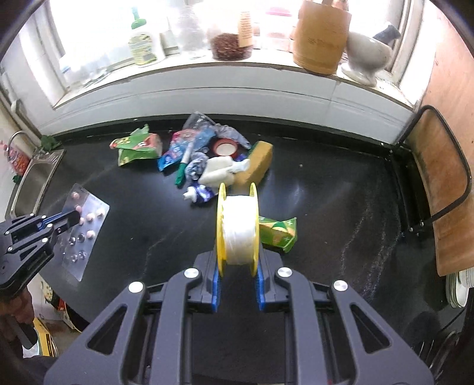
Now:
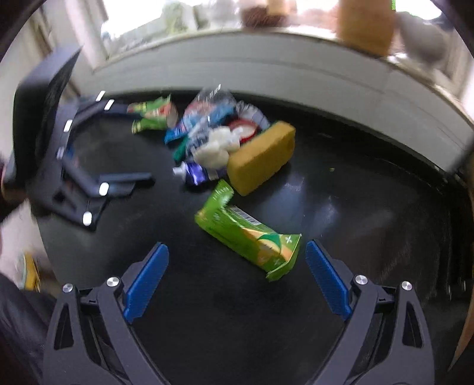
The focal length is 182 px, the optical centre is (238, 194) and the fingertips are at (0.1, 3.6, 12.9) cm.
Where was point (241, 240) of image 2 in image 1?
[259, 232]
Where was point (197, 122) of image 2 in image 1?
[186, 148]
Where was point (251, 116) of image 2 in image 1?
[229, 135]
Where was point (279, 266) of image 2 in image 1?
[289, 241]
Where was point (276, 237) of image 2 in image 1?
[282, 223]
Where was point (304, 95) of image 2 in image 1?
[270, 111]
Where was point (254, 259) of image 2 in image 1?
[270, 242]
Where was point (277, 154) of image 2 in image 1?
[263, 166]
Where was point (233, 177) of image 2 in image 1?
[239, 190]
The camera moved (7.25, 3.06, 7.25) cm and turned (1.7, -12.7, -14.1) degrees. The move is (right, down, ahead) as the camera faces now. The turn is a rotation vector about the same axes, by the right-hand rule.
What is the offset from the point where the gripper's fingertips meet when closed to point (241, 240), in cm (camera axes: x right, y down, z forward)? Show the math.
In image 1: (259, 232)
Lens distortion: small
Without the rotation = (259, 232) rotated by (-1.7, 12.7, 14.1) degrees = (290, 249)
Parallax in x = 290 - 241 = 49 px
Pixels from centre = 290 - 238 = 52 px
Depth = (focal length · move right - pixels from centre · move ahead) / parallax = (182 · 7.25 - 52 · 7.25) / 49 = (1319.5 - 377) / 49 = 942.5 / 49 = 19.2 cm
Right of the camera = (x - centre x) · depth / focal length = (241 - 238) · 19.2 / 182 = 0.3 cm
Down from the camera = (y - centre y) · depth / focal length = (240 - 194) · 19.2 / 182 = 4.9 cm
From the fingertips = (right, down, depth) - fingertips = (0.3, 4.9, 19.2) - (0.1, 3.6, 12.9) = (0.2, 1.3, 6.3) cm
Would the fingertips close on that exact spot? no
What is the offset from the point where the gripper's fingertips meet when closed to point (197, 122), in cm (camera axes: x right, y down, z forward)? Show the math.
In image 1: (186, 148)
Lens distortion: small
Without the rotation = (186, 148) rotated by (-1.7, 12.7, 14.1) degrees = (239, 149)
Parallax in x = 239 - 197 = 42 px
Pixels from centre = 239 - 238 = 1 px
Depth = (focal length · move right - pixels from centre · move ahead) / parallax = (182 · 7.25 - 1 · 7.25) / 42 = (1319.5 - 7.25) / 42 = 1312.25 / 42 = 31.2 cm
Right of the camera ≈ -7.7 cm
Down from the camera ≈ -13.4 cm
From the fingertips = (right, down, depth) - fingertips = (-7.7, -13.4, 31.2) - (0.1, 3.6, 12.9) = (-7.8, -17.0, 18.3) cm
Would the fingertips close on that exact spot? no
